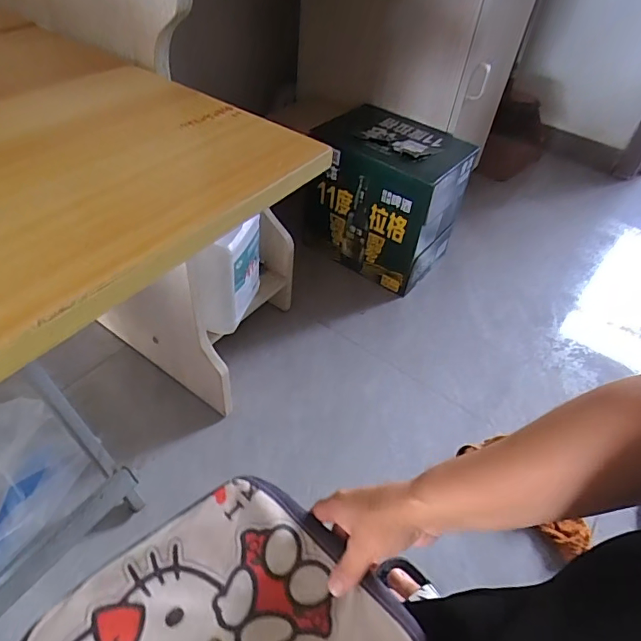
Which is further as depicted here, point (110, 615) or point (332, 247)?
point (332, 247)

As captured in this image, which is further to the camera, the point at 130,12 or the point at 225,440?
the point at 225,440

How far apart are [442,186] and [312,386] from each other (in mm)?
445

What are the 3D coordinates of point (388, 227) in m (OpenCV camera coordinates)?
(0.137, -0.186, 0.953)

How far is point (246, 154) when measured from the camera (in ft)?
1.077

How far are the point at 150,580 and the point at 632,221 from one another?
158.4cm

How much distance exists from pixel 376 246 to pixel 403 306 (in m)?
0.141

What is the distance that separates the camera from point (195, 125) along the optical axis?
0.349 m

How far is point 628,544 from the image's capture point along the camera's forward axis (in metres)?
0.275

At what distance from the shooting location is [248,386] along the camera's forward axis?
0.822 meters

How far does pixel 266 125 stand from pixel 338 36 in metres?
0.432

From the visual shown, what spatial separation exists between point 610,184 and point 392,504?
4.983 feet

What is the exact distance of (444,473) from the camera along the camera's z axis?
0.374 metres

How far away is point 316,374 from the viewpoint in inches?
34.70

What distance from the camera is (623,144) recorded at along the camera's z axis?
1.543 m

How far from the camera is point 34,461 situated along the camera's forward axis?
61.0 centimetres

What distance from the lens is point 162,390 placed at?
2.849 feet

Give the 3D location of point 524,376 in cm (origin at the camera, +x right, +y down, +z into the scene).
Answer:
(39.2, 10.8, 91.7)

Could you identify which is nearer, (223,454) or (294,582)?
(294,582)

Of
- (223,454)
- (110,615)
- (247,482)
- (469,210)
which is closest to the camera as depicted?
(110,615)

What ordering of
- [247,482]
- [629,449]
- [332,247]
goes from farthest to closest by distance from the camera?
[332,247] > [247,482] > [629,449]

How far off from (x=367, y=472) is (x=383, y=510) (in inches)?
15.93

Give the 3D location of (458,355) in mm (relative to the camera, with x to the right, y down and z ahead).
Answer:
(274, 69, 945)
